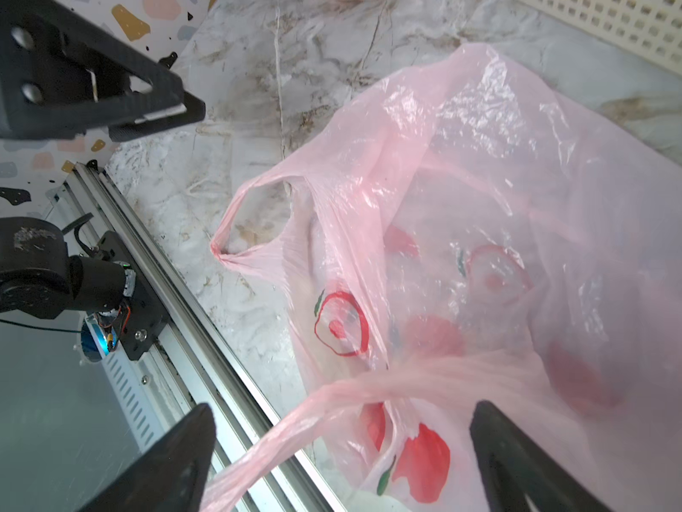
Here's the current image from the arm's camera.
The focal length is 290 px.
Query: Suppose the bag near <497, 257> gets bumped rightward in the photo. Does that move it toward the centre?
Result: no
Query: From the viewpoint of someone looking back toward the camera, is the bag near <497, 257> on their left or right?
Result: left
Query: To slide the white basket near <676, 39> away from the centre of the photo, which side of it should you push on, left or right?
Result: left
